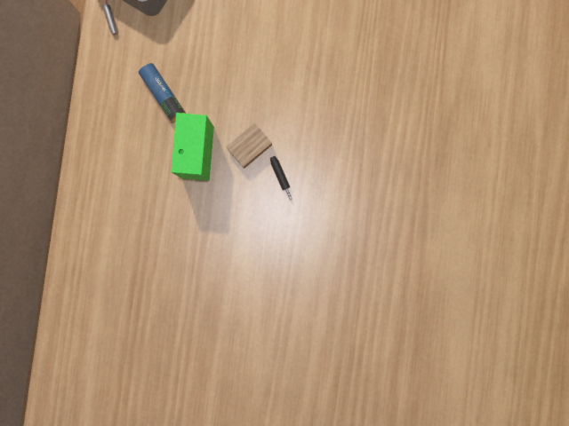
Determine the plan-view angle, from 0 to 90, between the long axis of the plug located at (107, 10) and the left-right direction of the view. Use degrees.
73
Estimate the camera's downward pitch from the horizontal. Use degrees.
88
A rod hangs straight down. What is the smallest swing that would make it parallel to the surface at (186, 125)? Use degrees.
90
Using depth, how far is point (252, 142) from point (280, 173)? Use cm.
4.9
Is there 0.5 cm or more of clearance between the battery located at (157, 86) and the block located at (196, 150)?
Yes
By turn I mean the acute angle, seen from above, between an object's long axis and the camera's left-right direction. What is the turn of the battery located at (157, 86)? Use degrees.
56
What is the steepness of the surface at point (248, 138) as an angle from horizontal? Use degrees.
0
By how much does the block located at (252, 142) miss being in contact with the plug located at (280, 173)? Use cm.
1.1
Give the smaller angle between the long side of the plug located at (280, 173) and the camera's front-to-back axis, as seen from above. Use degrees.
23
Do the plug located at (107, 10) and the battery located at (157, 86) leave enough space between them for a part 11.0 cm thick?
No
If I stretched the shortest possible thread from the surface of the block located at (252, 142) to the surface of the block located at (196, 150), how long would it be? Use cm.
1.8
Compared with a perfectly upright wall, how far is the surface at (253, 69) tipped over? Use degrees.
90
